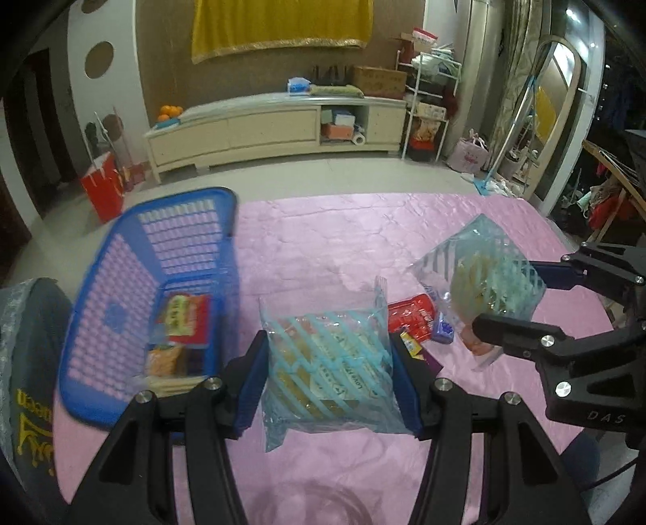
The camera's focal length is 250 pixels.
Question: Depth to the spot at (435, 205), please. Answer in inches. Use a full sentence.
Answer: From the viewpoint of this photo, the spot at (435, 205) is 18.2 in away.

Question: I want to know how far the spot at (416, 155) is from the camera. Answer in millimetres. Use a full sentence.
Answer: The camera is separated from the spot at (416, 155) by 1497 mm.

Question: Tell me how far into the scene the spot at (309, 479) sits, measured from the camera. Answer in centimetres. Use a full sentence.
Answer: In this image, the depth of the spot at (309, 479) is roughly 17.5 cm.

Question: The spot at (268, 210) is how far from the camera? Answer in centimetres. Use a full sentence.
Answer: From where the picture was taken, the spot at (268, 210) is about 42.5 cm away.

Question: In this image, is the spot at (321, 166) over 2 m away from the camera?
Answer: no

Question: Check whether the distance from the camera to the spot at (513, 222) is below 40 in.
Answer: yes

